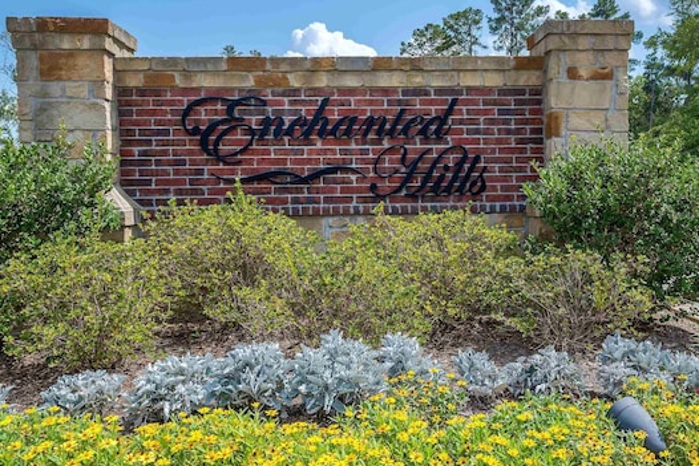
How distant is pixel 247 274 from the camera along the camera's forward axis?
14.6ft

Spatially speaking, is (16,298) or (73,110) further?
(73,110)

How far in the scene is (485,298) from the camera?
4.31 m

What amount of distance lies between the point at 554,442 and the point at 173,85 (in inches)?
199

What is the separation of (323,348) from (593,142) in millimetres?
3748

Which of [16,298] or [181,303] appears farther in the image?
[181,303]

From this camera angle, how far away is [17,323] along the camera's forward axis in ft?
13.2

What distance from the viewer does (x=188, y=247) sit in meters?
4.45

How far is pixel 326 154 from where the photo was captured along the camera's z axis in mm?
6029

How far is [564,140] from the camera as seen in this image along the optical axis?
581 cm

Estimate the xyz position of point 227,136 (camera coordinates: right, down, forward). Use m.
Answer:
(-1.23, -0.99, 5.99)

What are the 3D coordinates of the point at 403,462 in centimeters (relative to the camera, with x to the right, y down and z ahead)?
(19, 80, 206)

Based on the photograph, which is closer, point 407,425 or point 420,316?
point 407,425

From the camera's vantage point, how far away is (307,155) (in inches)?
237

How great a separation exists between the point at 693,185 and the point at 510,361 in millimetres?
2077

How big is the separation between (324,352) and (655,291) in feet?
9.38

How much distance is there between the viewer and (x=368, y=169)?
6.04 metres

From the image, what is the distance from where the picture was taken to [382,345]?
12.0 ft

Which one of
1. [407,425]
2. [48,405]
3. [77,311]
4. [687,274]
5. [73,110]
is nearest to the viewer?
[407,425]

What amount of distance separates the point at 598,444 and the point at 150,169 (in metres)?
5.03

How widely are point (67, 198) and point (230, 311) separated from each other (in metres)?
1.62

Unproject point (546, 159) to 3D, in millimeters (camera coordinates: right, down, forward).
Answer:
(2022, -749, 5977)

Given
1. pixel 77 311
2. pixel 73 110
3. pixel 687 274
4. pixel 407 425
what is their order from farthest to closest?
pixel 73 110 → pixel 687 274 → pixel 77 311 → pixel 407 425
